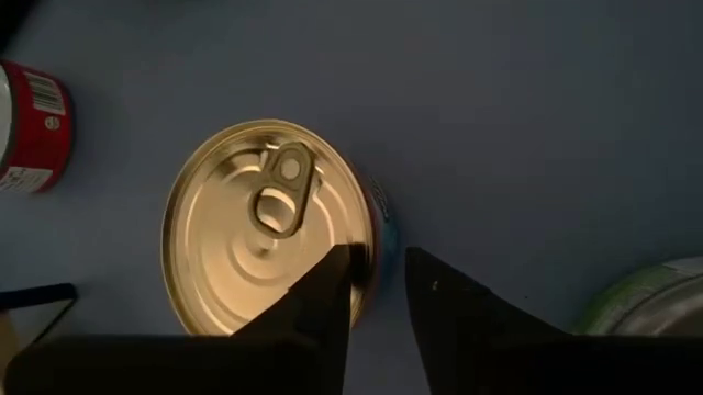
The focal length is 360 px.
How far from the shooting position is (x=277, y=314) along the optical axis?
6.3 cm

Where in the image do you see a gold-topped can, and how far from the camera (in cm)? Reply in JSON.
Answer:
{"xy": [269, 224], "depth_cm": 11.2}

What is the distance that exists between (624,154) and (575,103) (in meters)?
0.023

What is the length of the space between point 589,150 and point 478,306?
8.3cm

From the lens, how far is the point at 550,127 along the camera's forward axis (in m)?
0.122

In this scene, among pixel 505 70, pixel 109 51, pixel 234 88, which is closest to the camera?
pixel 505 70

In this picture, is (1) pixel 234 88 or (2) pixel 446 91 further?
(1) pixel 234 88

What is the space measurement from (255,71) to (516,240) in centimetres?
13.8

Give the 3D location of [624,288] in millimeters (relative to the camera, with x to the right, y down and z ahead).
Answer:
(83, 27, 108)

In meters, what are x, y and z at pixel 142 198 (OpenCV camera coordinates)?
(-0.119, -0.002, 0.198)

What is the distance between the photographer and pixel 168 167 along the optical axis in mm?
191

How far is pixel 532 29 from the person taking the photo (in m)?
0.125

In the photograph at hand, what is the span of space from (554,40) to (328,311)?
121mm

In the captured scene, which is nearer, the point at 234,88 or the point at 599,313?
the point at 599,313

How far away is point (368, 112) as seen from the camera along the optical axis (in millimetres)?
148

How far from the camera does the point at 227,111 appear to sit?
0.176 m

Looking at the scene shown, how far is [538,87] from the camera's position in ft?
0.407

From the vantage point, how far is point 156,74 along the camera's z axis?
0.197 m

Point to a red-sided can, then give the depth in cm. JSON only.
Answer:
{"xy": [26, 143], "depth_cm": 20.2}
